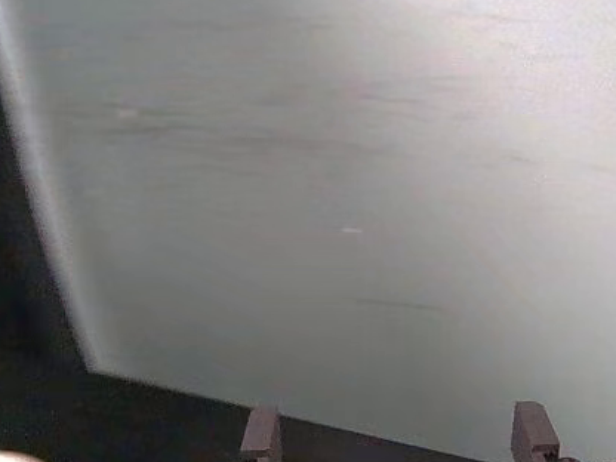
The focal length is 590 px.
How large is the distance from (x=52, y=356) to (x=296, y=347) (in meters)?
0.348

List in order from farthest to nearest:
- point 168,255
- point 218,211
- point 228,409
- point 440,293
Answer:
point 168,255 → point 218,211 → point 440,293 → point 228,409

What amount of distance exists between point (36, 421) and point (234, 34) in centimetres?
45.5

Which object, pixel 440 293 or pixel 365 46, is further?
pixel 440 293

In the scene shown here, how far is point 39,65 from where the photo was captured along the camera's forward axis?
0.847 meters

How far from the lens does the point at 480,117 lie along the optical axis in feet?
1.935

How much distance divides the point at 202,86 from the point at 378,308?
352mm

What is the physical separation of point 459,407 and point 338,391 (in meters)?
0.165

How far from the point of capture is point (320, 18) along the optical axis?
635 millimetres

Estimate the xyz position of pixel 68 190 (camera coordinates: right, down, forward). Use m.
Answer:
(-0.355, -0.062, 0.897)

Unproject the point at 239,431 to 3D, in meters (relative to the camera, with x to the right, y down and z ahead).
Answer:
(-0.048, 0.141, 0.421)

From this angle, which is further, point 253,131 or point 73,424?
point 253,131

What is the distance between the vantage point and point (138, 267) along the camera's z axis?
0.882 m

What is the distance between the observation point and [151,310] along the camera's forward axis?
899mm

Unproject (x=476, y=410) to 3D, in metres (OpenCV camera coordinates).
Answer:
(0.206, 0.220, 0.705)

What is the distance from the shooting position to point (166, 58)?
74.4cm

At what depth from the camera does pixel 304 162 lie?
2.297 ft

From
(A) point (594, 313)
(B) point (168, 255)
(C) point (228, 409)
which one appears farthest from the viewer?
(B) point (168, 255)

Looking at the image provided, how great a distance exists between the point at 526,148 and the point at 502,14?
5.35 inches

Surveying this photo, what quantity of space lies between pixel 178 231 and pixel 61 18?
0.327 metres

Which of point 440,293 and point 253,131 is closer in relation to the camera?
point 440,293

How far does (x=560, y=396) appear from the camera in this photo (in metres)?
0.650

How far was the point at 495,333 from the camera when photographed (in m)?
0.660
